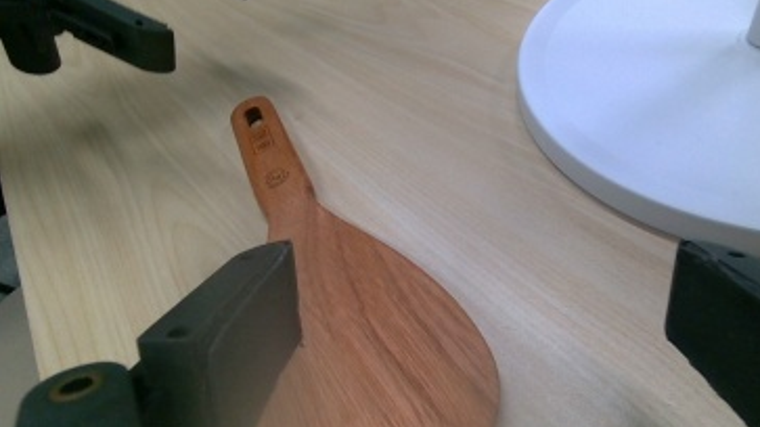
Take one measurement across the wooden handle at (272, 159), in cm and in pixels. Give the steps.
Actual size ~ 2.3 cm
Edge pixels: (248, 171), (294, 150)
Size in pixels = sqrt((294 - 248)**2 + (171 - 150)**2) = 51 px
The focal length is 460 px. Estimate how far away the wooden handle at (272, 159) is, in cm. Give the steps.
Distance from the camera = focal length * actual size / size in pixels = 460 * 2.3 / 51 = 20.7 cm
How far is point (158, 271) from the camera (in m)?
0.19
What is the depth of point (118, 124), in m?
0.28
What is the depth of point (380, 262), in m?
0.16
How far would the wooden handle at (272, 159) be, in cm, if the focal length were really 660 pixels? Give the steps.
Distance from the camera = focal length * actual size / size in pixels = 660 * 2.3 / 51 = 29.8 cm
